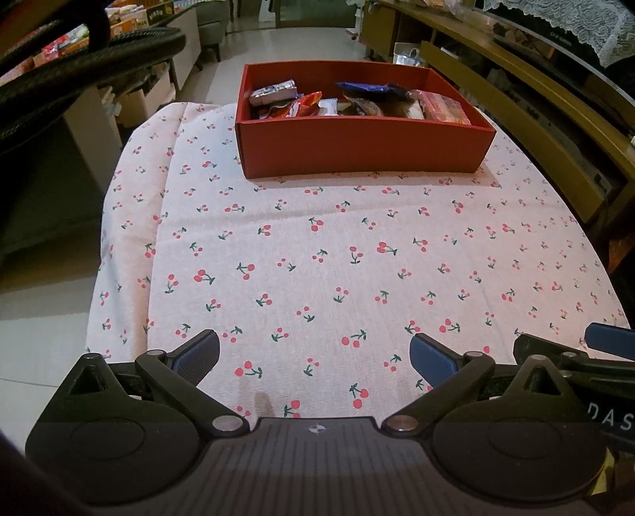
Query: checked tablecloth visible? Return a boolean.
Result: False
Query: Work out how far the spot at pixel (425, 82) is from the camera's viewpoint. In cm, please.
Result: Depth: 38.6 cm.
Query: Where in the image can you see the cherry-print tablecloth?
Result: (318, 246)
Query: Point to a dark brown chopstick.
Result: There isn't a dark brown chopstick in this view.
